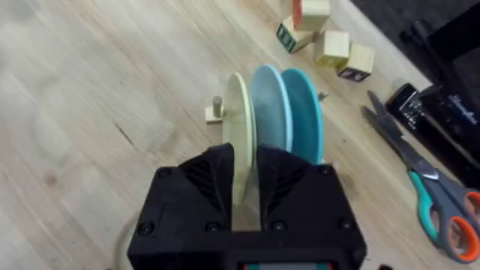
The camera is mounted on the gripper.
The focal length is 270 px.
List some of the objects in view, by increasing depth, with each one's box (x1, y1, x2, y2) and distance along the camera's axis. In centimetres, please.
scissors: [362, 91, 480, 264], 29.7 cm
wooden letter block: [314, 30, 350, 67], 30.6 cm
wooden letter block: [337, 43, 375, 82], 30.7 cm
wooden letter block: [276, 16, 315, 53], 30.9 cm

